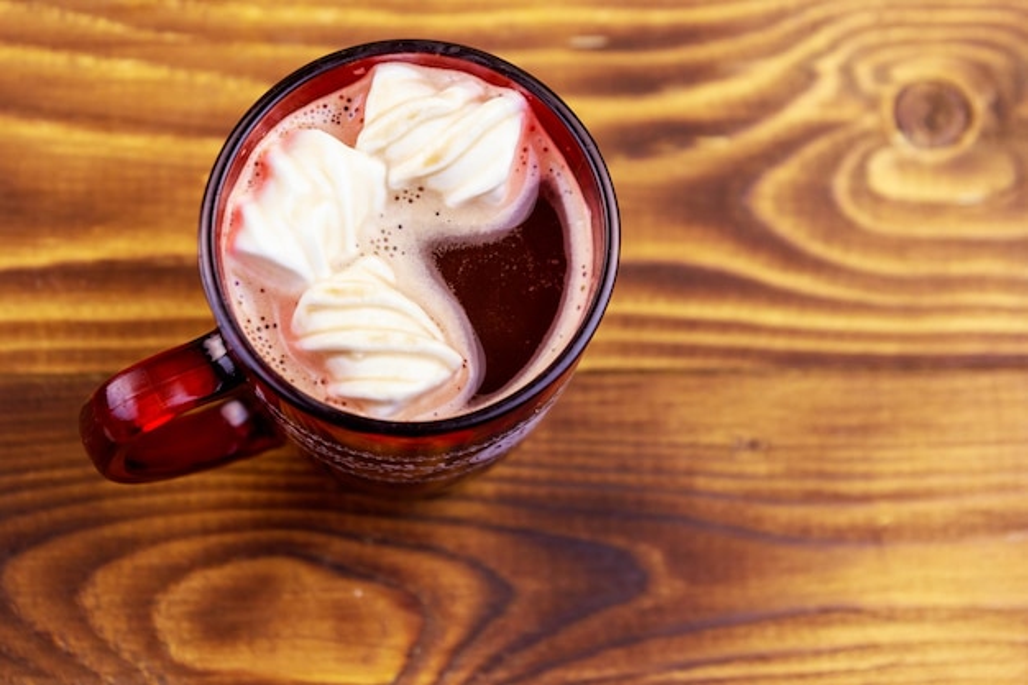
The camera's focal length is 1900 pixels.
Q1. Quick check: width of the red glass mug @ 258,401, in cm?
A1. 8.0 cm

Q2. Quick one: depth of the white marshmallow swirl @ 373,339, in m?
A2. 0.370 m

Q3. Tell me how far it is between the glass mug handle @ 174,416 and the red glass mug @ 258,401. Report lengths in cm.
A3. 2.4 cm

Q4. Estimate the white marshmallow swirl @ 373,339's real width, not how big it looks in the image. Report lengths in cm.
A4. 3.1 cm

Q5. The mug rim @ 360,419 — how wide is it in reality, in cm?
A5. 8.1 cm

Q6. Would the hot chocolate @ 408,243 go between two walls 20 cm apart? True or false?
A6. True

